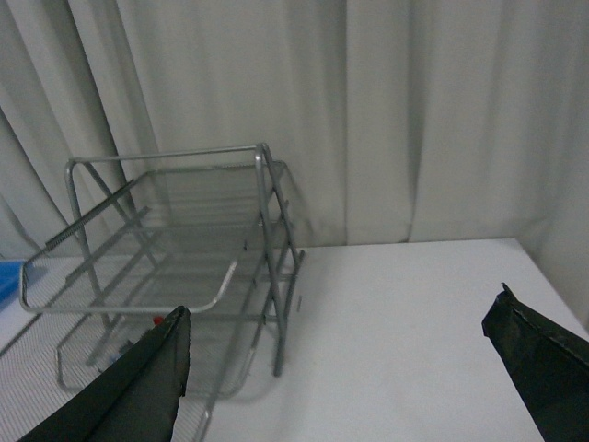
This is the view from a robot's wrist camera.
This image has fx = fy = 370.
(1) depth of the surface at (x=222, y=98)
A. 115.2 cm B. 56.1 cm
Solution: B. 56.1 cm
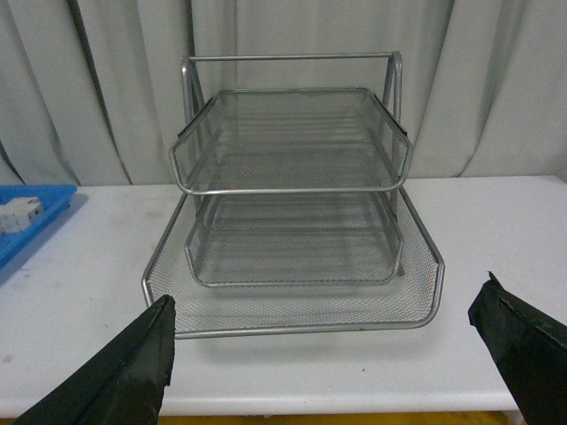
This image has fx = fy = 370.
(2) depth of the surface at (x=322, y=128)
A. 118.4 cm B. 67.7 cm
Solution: B. 67.7 cm
